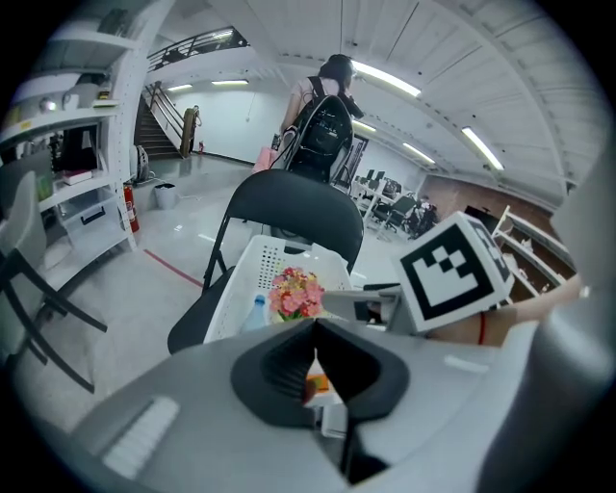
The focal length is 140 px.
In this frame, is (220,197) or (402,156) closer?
(220,197)

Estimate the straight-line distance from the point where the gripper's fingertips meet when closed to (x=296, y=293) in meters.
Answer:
0.19

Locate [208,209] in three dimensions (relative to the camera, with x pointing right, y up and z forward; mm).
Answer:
(-1326, 468, 1588)

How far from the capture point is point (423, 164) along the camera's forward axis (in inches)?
167.80

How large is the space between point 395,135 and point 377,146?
98.2 cm

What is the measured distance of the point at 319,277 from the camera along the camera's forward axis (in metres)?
0.46

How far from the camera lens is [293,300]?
28.8 centimetres

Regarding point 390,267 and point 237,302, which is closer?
point 237,302

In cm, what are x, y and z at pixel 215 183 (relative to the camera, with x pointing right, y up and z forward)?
(-179.3, 115.4, 225.6)

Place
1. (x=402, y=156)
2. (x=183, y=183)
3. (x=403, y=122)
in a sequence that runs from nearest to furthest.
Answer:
(x=183, y=183)
(x=403, y=122)
(x=402, y=156)

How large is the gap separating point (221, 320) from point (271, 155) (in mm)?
2045

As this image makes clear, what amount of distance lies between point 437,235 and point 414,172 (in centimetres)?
639.2

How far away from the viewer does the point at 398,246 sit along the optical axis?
8.989 ft

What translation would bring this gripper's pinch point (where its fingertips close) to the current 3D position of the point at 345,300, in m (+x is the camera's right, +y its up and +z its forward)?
(0.031, -0.013, 0.058)

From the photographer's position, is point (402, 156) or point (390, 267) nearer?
point (390, 267)

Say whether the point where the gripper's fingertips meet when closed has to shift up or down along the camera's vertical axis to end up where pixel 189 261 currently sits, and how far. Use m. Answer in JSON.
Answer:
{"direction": "down", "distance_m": 0.063}

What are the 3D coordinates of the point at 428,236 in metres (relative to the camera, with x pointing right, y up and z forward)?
(0.093, 0.008, 0.098)

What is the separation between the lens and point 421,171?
14.526 ft

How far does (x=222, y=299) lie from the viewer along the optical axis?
0.20m

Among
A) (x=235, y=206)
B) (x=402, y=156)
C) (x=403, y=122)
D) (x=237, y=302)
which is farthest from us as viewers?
(x=402, y=156)

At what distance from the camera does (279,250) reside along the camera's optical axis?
1.330 ft

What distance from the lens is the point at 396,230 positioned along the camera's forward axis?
377.5cm

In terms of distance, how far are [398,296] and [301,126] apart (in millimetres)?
759

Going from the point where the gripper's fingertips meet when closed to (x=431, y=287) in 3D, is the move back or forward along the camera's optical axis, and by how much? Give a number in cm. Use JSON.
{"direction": "back", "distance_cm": 2.2}

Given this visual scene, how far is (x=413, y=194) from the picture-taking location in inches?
124.17

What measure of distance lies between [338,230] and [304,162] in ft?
1.72

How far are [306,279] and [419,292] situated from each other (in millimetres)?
273
